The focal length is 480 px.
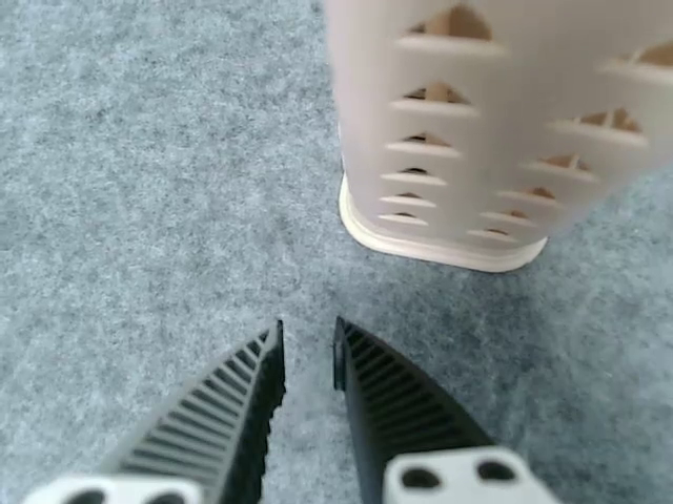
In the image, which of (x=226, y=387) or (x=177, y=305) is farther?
(x=177, y=305)

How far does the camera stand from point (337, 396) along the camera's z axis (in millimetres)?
143

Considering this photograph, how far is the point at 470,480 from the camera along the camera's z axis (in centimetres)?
6.6

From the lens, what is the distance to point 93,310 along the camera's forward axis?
0.150m

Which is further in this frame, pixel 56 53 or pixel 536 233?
pixel 56 53

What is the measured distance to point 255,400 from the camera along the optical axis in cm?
9.2

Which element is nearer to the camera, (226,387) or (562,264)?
(226,387)

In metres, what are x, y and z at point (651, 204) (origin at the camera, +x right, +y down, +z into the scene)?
(0.102, -0.013, 0.150)

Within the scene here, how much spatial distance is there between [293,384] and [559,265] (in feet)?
0.295

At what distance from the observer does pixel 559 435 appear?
141mm

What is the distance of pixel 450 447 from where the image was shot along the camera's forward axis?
0.248 ft

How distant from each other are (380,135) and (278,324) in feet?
0.186

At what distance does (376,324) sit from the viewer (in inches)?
5.80

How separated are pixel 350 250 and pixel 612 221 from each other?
8.2cm

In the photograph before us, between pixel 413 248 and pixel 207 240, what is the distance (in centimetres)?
6.6

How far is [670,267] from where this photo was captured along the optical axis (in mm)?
147

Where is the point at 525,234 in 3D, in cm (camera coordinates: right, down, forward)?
(5.1, -0.3, 12.2)

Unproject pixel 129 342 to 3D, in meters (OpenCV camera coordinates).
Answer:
(-0.060, 0.030, 0.148)

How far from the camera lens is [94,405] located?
0.475 ft

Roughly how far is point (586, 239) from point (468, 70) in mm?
108

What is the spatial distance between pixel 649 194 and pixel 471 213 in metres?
0.075
